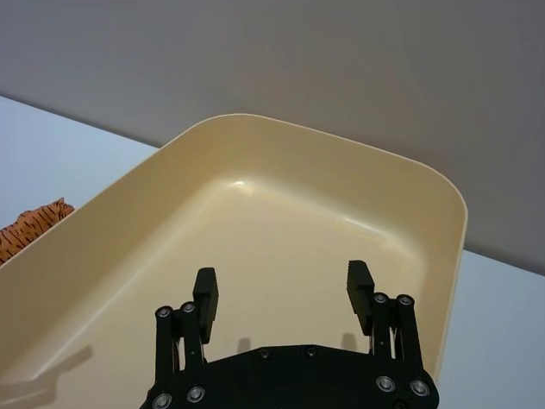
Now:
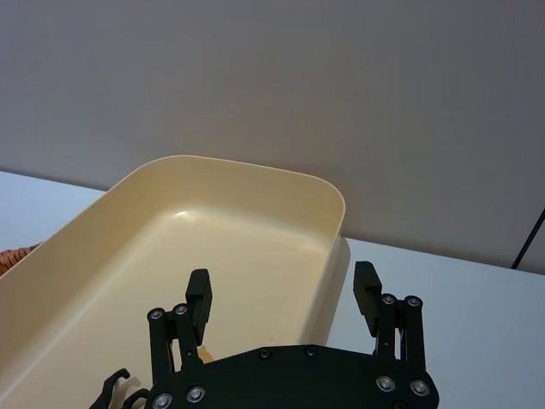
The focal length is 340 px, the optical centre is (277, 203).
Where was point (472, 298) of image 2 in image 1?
out of view
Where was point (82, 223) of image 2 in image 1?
[124, 188]
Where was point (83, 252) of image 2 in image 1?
[122, 222]
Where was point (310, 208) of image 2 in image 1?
[404, 200]
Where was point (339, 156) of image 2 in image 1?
[461, 140]
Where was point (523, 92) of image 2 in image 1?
out of view
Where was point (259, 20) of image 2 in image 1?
out of view
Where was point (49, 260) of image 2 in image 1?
[83, 230]
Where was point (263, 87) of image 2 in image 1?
[380, 34]
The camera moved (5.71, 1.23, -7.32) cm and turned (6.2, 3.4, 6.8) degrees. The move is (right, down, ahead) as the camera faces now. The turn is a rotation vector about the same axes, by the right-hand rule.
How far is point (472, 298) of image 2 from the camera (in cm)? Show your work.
In image 1: out of view, so can't triangulate
Depth ~ 32.1 cm
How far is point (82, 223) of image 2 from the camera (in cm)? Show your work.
In image 1: (124, 188)
Lens distortion: small
Corrected for the turn = (124, 188) rotated by (-6.2, -3.4, -6.8) degrees = (100, 245)
Shift in y = 245 - 223 = 22 px
Pixels from centre = 245 - 203 = 42 px
Depth = (focal length * move down - pixels from centre * move ahead) / shift = (340 * 1.23 - 42 * (-7.32)) / 22 = (418.2 - (-307.44)) / 22 = 725.64 / 22 = 33.0 cm
